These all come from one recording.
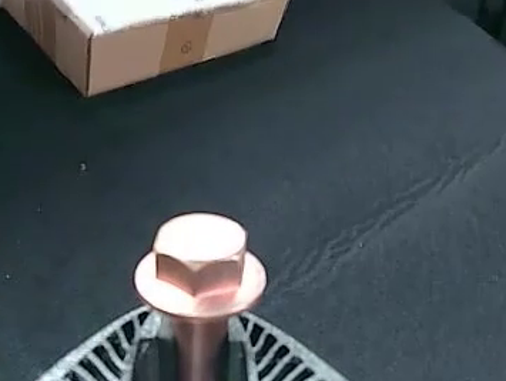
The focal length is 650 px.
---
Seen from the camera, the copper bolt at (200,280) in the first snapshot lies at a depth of 0.10 m.
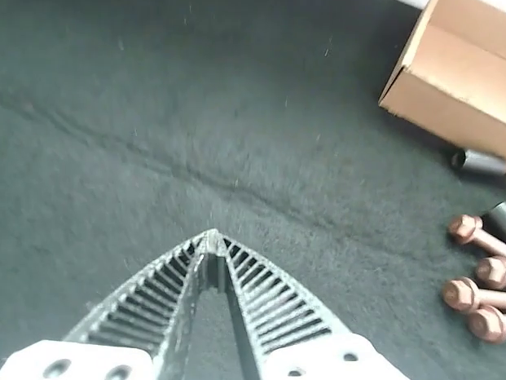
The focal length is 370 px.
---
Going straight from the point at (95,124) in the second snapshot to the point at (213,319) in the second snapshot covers 0.14 m.
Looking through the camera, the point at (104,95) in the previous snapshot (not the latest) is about 0.47 m away.
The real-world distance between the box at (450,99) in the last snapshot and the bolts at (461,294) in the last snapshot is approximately 0.14 m.
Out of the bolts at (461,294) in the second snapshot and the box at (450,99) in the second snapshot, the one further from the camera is the box.
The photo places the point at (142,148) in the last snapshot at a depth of 0.24 m.
